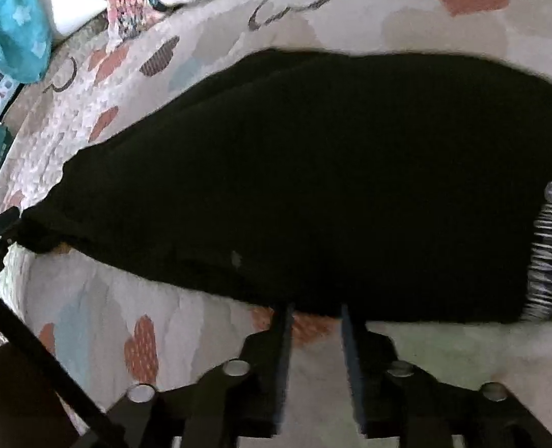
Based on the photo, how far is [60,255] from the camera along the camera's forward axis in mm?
285

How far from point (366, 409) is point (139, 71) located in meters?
0.488

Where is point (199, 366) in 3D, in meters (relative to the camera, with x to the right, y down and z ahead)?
(-0.048, 0.084, 0.170)

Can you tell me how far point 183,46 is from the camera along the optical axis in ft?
1.211

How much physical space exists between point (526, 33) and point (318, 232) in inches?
10.43

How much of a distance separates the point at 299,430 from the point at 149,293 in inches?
5.34

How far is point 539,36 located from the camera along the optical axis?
16.4cm

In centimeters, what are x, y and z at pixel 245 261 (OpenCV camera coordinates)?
(-1.6, 1.9, 16.0)

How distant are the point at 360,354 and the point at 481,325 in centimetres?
8.4

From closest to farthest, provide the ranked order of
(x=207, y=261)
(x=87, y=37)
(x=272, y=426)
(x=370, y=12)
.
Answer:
(x=272, y=426) → (x=207, y=261) → (x=370, y=12) → (x=87, y=37)

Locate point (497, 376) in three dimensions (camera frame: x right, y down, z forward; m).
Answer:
(0.104, 0.074, 0.109)

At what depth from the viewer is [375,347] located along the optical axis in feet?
0.290

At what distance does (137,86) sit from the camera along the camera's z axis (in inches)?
14.89

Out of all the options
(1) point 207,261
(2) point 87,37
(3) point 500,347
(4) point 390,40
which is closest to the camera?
(3) point 500,347

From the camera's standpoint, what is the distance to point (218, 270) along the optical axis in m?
0.172

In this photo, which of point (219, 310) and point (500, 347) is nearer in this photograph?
point (500, 347)

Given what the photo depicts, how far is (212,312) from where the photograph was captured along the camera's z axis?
0.593 feet

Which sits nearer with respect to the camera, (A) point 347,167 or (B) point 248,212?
(A) point 347,167

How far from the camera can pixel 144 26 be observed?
44.5cm

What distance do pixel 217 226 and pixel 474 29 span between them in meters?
0.266

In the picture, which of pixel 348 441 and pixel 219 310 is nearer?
pixel 348 441

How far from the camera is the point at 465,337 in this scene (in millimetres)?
125

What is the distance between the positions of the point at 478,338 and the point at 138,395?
14.5cm
